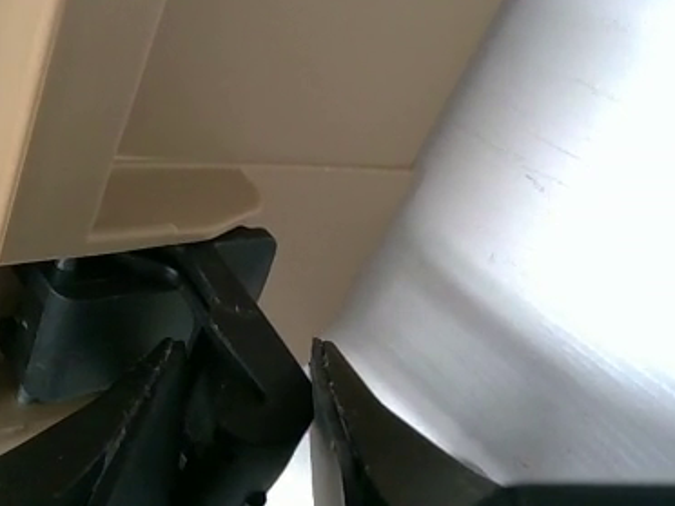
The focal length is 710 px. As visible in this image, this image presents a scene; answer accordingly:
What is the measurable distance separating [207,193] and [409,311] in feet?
0.418

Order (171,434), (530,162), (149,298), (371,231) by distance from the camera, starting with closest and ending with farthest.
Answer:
1. (171,434)
2. (149,298)
3. (530,162)
4. (371,231)

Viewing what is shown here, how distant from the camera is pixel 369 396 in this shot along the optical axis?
111 mm

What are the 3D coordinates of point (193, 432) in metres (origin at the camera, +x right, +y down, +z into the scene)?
(-0.027, 0.033, 0.129)

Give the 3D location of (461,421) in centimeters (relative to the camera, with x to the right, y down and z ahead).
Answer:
(4.4, 6.1, 25.8)

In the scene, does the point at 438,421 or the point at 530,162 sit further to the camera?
the point at 438,421

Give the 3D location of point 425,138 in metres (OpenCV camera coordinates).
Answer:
(0.031, -0.041, 0.260)

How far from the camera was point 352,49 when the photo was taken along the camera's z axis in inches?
7.04

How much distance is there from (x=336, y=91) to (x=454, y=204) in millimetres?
84

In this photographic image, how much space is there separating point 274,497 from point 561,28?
22.9cm

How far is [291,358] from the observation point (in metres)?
0.132

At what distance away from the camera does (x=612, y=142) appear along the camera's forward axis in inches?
8.61

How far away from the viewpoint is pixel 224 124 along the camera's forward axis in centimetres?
15.9

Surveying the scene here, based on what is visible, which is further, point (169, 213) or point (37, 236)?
point (169, 213)

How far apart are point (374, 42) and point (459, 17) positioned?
0.040 m

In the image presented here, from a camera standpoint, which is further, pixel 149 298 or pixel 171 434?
pixel 149 298

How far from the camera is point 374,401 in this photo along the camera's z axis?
0.353ft

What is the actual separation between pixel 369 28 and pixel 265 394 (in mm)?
100

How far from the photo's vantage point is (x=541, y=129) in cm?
23.2

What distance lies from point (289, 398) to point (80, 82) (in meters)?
0.063

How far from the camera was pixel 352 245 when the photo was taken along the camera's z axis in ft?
0.828

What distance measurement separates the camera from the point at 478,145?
0.810ft

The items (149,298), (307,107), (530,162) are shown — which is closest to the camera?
(149,298)
